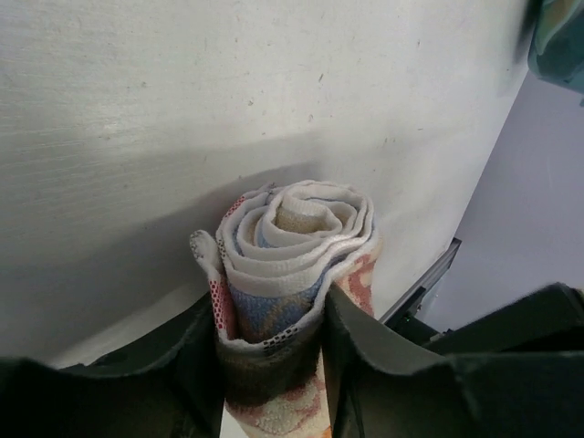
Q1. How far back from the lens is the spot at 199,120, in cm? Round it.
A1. ~12 centimetres

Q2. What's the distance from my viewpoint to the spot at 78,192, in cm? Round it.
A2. ~10 centimetres

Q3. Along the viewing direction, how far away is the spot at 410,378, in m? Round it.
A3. ~0.04 metres

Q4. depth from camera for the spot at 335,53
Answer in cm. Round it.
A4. ~16 centimetres

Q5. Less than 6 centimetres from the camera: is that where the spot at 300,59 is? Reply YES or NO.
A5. NO

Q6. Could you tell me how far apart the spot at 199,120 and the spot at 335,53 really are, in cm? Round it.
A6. ~8 centimetres

